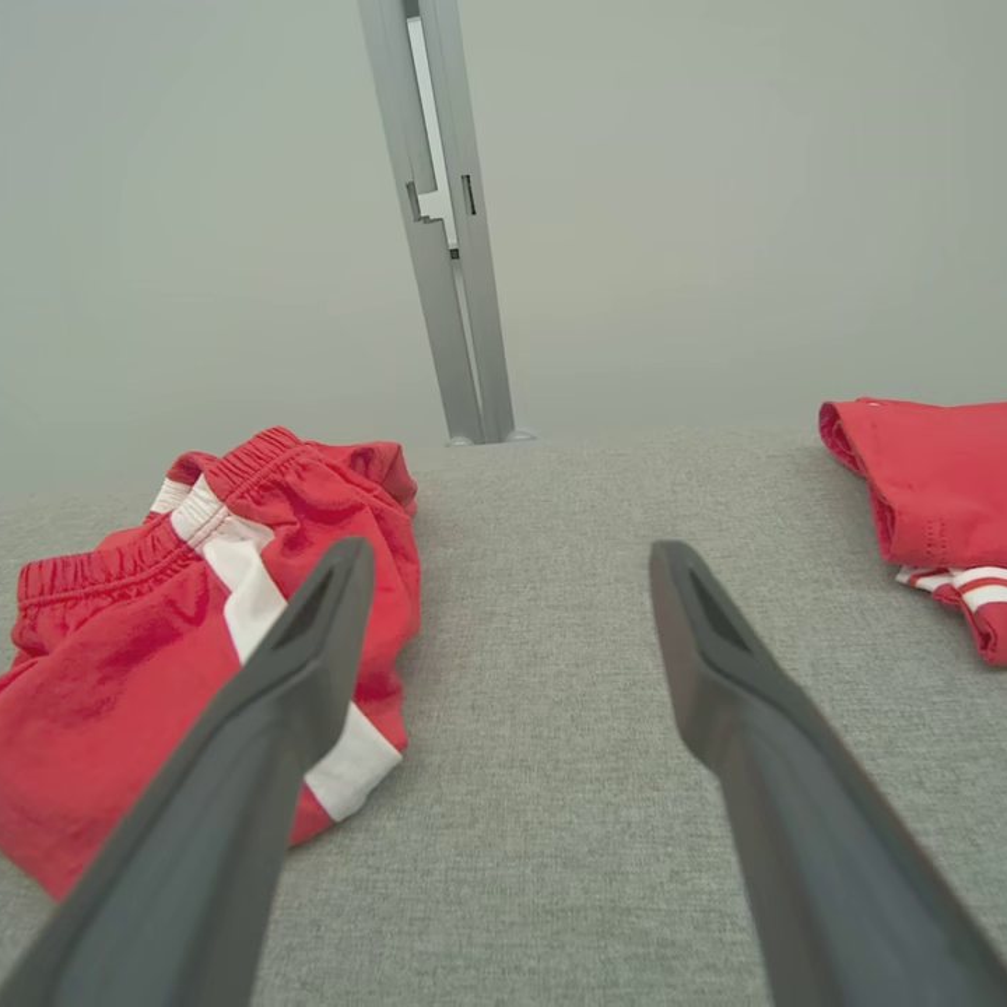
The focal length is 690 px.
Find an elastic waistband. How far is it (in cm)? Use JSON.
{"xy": [153, 554], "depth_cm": 26.1}
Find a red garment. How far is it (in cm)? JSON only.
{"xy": [146, 613], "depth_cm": 23.3}
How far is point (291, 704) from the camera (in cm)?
8.0
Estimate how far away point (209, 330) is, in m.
0.741
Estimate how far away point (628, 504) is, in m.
0.352
